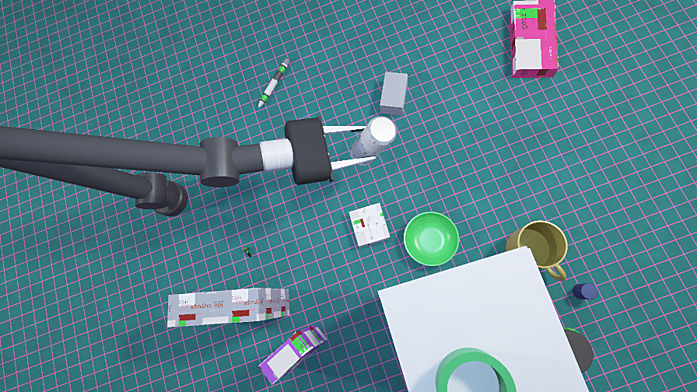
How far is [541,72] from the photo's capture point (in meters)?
0.939

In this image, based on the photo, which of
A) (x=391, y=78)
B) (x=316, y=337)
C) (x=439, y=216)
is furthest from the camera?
(x=391, y=78)

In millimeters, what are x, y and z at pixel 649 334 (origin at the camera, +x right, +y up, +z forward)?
(593, -274, 810)

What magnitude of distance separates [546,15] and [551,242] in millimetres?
527

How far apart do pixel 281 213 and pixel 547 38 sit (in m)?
0.733

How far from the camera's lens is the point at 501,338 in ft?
1.929

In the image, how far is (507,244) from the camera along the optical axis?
34.26 inches

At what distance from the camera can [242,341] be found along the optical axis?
2.974ft

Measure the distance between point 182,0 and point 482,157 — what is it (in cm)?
91.8

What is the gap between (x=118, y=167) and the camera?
2.106 feet

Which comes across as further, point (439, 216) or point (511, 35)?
point (511, 35)

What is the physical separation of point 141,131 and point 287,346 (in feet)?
2.278

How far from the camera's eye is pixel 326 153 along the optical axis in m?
0.718

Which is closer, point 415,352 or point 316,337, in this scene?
point 415,352

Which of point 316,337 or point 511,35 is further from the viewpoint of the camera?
point 511,35

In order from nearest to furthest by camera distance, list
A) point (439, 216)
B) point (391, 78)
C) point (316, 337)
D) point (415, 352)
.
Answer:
point (415, 352) < point (316, 337) < point (439, 216) < point (391, 78)

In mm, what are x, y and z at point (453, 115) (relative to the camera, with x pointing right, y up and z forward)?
(248, 189, 966)

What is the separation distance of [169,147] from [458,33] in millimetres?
737

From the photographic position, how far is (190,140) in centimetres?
103.8

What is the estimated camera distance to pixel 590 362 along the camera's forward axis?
710mm

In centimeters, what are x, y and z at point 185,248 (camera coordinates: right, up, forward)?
(-38.6, -12.4, 97.3)

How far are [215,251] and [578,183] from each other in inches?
32.64

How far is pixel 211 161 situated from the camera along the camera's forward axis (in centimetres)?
66.5
